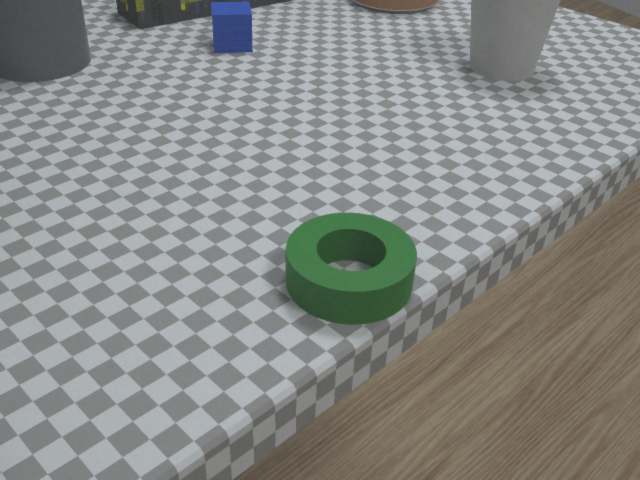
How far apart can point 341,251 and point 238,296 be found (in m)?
0.056

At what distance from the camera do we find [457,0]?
2.238ft

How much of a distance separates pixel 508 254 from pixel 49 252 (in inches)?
9.19

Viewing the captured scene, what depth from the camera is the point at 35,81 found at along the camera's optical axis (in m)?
0.505

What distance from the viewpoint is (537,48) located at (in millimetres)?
521

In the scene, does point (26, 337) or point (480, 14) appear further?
point (480, 14)

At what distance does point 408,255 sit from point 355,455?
1017 millimetres

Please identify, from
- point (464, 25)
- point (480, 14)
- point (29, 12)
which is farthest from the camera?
point (464, 25)

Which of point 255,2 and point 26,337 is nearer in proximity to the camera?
point 26,337

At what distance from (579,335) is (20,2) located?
1353mm

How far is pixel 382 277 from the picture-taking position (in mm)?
311

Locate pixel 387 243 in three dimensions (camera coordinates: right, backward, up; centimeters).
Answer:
(3.1, -33.1, -0.2)

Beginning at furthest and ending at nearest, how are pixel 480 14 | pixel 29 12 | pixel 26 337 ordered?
pixel 480 14 → pixel 29 12 → pixel 26 337

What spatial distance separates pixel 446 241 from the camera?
36.6cm

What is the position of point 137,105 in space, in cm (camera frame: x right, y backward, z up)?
(-12.3, -48.1, 9.0)

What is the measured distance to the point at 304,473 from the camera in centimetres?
123.5

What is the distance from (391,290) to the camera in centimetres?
30.9

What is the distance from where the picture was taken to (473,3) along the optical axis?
51.8cm

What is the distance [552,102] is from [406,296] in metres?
0.253

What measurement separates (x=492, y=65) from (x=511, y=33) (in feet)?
0.094

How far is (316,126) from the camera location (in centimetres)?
46.4

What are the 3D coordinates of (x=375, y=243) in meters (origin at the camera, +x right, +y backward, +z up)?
(0.026, -0.338, -0.002)
